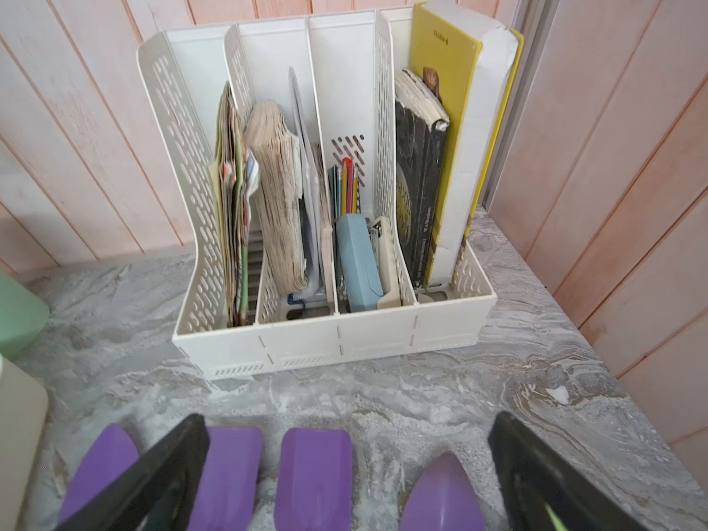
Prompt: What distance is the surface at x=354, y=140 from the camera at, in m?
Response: 0.429

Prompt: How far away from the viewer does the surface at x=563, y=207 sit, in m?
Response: 0.400

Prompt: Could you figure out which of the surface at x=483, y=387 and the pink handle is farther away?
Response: Not in the image.

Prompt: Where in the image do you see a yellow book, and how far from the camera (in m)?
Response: x=442, y=69, 0.270 metres

